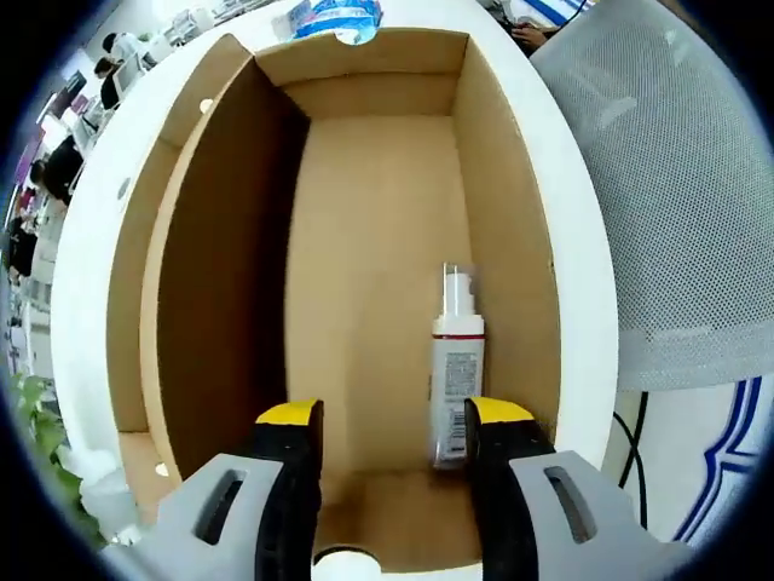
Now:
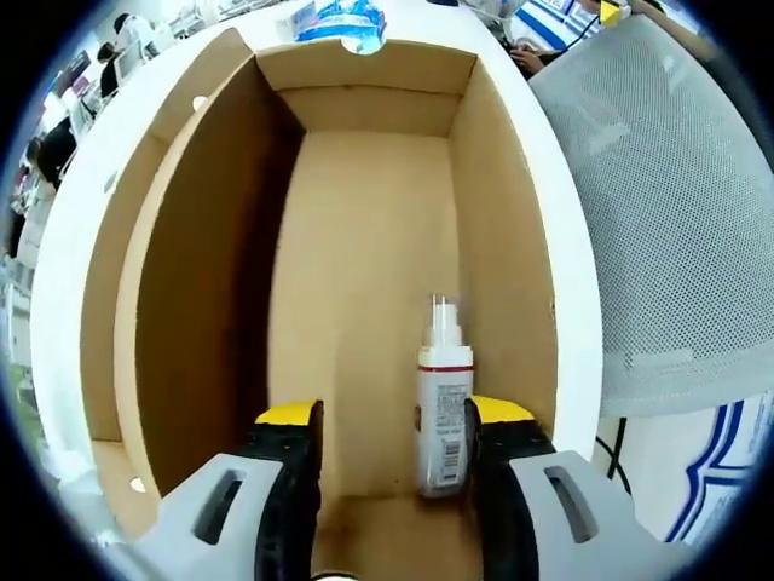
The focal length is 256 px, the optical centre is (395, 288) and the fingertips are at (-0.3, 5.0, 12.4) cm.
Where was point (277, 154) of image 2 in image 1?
[284, 145]
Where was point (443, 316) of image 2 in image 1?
[455, 285]
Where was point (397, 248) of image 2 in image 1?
[407, 223]
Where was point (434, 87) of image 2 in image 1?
[431, 69]
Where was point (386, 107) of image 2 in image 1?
[386, 91]
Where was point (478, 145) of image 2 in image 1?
[476, 120]
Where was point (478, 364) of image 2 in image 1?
[488, 333]
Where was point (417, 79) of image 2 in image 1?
[413, 62]
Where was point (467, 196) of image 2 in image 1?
[471, 169]
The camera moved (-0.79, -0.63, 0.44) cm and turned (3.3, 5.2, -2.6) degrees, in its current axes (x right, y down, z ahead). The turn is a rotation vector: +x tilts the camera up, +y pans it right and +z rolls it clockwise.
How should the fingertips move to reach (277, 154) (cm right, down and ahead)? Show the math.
Same point in image 1: (284, 145)
Lens distortion: too large to triangulate
Depth ≈ 16.2 cm
Right of the camera ≈ -9.0 cm
Down from the camera ≈ -10.3 cm
Offset = (right, down, depth) - fingertips = (-9.0, -10.3, 16.2) - (-0.3, 5.0, 12.4) = (-8.7, -15.3, 3.8) cm
Is that point where the fingertips would close? no
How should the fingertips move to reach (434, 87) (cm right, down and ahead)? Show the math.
Same point in image 1: (431, 69)
Lens distortion: too large to triangulate
Depth ≈ 14.0 cm
Right of the camera ≈ 2.8 cm
Down from the camera ≈ -14.3 cm
Offset = (right, down, depth) - fingertips = (2.8, -14.3, 14.0) - (-0.3, 5.0, 12.4) = (3.1, -19.3, 1.6) cm
Is that point where the fingertips would close? no
